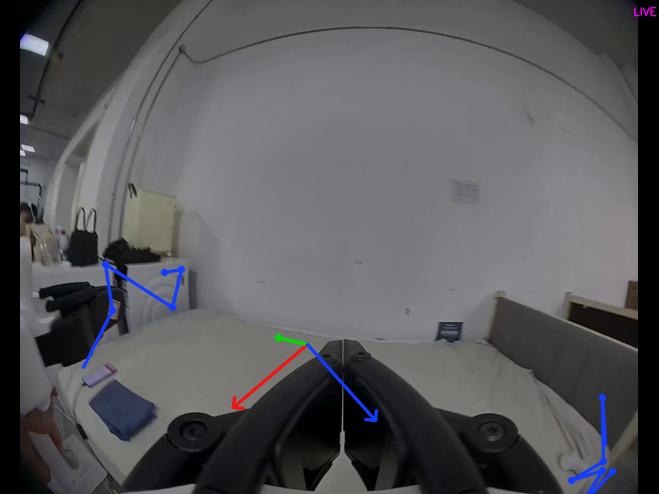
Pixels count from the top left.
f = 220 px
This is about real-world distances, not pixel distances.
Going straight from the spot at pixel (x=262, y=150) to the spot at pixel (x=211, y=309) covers 1.2 m.
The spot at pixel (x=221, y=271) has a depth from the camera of 1.5 m.
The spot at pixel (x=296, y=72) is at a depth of 1.5 m.
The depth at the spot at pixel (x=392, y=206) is 1.3 m.
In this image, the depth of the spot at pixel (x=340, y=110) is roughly 1.4 m.
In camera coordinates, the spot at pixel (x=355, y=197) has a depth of 1.3 m.
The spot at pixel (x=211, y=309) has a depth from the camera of 1.4 m.
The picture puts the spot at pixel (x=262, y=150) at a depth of 1.5 m.
